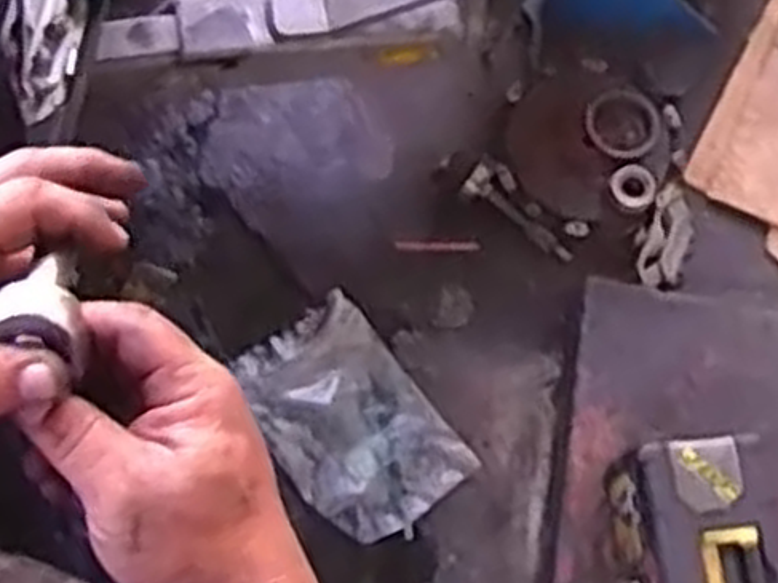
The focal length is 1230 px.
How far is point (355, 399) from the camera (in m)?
1.77
